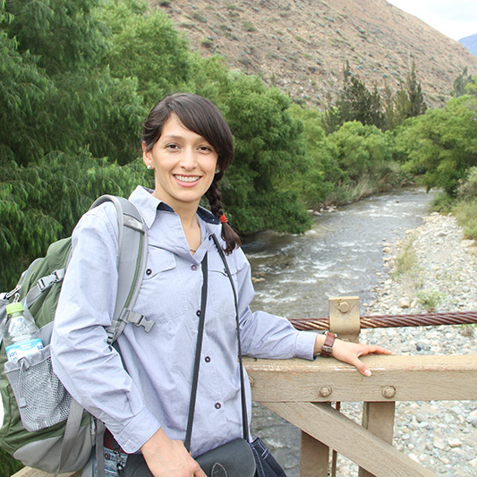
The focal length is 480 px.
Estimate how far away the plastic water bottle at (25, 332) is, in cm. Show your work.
Edges: (12, 302), (26, 356)
Real size ≈ 13.1 cm
Apparent size = √((26 - 12)² + (356 - 302)²) = 56 px
Depth = focal length · real size / apparent size = 480 · 13.1 / 56 = 112.3 cm
